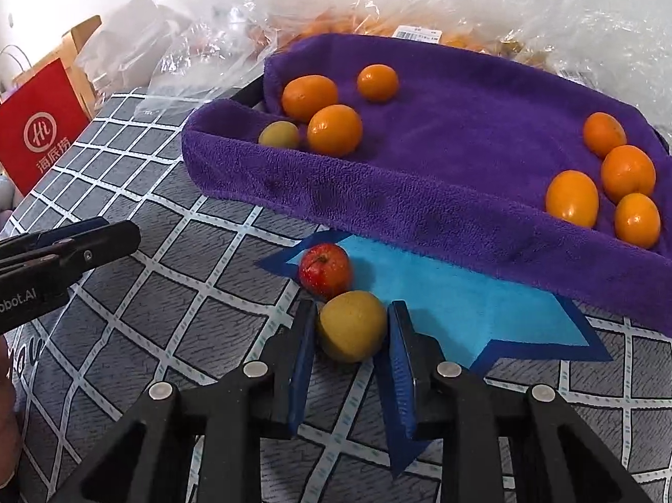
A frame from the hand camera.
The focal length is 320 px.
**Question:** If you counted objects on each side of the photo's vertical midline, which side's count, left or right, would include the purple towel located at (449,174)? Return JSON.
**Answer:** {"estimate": "right"}

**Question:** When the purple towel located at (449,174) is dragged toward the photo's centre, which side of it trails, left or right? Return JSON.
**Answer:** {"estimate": "right"}

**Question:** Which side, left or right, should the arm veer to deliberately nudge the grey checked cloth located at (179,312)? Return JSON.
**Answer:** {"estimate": "left"}

